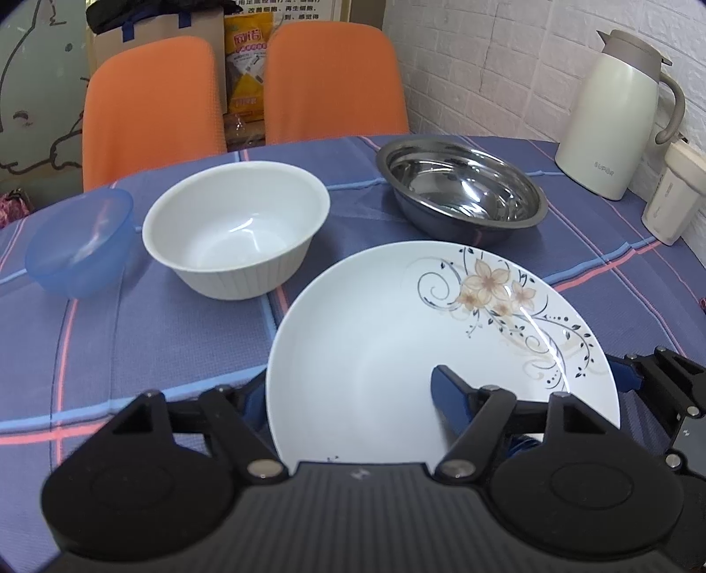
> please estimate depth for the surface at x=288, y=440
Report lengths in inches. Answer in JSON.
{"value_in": 4.2}
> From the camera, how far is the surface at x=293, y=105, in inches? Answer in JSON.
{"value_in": 26.2}
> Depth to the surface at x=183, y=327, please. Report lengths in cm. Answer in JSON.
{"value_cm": 17.2}
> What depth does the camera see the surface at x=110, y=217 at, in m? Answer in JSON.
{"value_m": 0.201}
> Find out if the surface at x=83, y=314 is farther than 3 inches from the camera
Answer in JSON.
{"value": true}
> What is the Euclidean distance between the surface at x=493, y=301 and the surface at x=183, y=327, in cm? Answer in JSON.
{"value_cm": 18.9}
